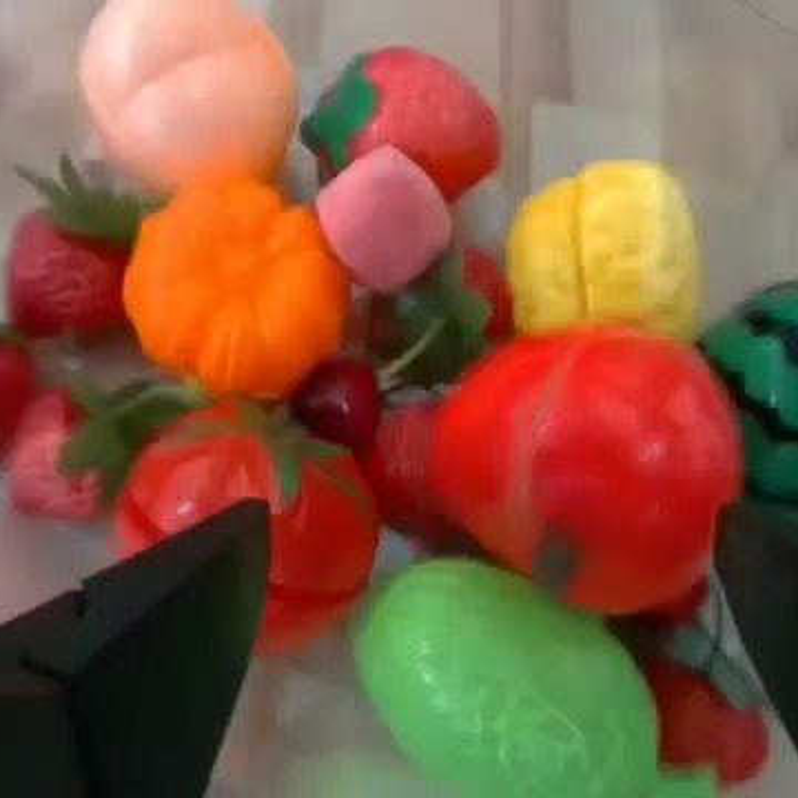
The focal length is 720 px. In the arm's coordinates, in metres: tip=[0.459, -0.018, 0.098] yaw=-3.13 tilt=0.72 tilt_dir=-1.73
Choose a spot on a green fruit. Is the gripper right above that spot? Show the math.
Green fruit: pixel (490, 679)
Going straight down, the gripper lands at: (457, 564)
Gap right in the image: about 0.005 m
Gap up in the image: about -0.022 m
Image right, in the arm's axes = (cos(yaw), sin(yaw)) = (cos(-3.13), sin(-3.13)) = (-1.000, -0.012)
Image up, in the arm's axes = (-sin(yaw), cos(yaw)) = (0.012, -1.000)
Move = gap right * image right + gap up * image up = 0.005 * (-1.000, -0.012) + (-0.022) * (0.012, -1.000) = (-0.005, 0.022) m
Goal = tip + move = (0.459, -0.018) + (-0.005, 0.022) = (0.454, 0.004) m
Length of the move = sqrt((-0.005)^2 + 0.022^2) = 0.023 m
Lined up (within 0.02 m)? 0.023 >= 0.02, so no
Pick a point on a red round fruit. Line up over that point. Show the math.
Red round fruit: pixel (590, 464)
Going straight down, the gripper lands at: (457, 564)
Gap right in the image: about 0.019 m
Gap up in the image: about 0.014 m
Image right, in the arm's axes = (cos(yaw), sin(yaw)) = (cos(-3.13), sin(-3.13)) = (-1.000, -0.012)
Image up, in the arm's axes = (-sin(yaw), cos(yaw)) = (0.012, -1.000)
Move = gap right * image right + gap up * image up = 0.019 * (-1.000, -0.012) + 0.014 * (0.012, -1.000) = (-0.019, -0.014) m
Goal = tip + move = (0.459, -0.018) + (-0.019, -0.014) = (0.440, -0.032) m
Length of the move = sqrt((-0.019)^2 + (-0.014)^2) = 0.024 m
Lined up already (within 0.02 m)? 0.024 >= 0.02, so no
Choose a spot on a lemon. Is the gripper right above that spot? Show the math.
Lemon: pixel (606, 251)
Going straight down, the gripper lands at: (457, 564)
Gap right in the image: about 0.034 m
Gap up in the image: about 0.070 m
Image right, in the arm's axes = (cos(yaw), sin(yaw)) = (cos(-3.13), sin(-3.13)) = (-1.000, -0.012)
Image up, in the arm's axes = (-sin(yaw), cos(yaw)) = (0.012, -1.000)
Move = gap right * image right + gap up * image up = 0.034 * (-1.000, -0.012) + 0.070 * (0.012, -1.000) = (-0.033, -0.070) m
Goal = tip + move = (0.459, -0.018) + (-0.033, -0.070) = (0.426, -0.088) m
Length of the move = sqrt((-0.033)^2 + (-0.070)^2) = 0.077 m
Lined up (within 0.02 m)? 0.077 >= 0.02, so no
